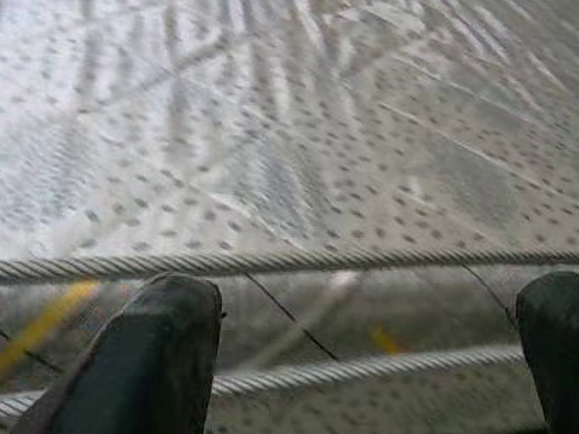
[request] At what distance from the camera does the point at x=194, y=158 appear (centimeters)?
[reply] 38.2 cm.
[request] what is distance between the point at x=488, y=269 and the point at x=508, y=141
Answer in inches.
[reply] Straight line: 6.7 in.
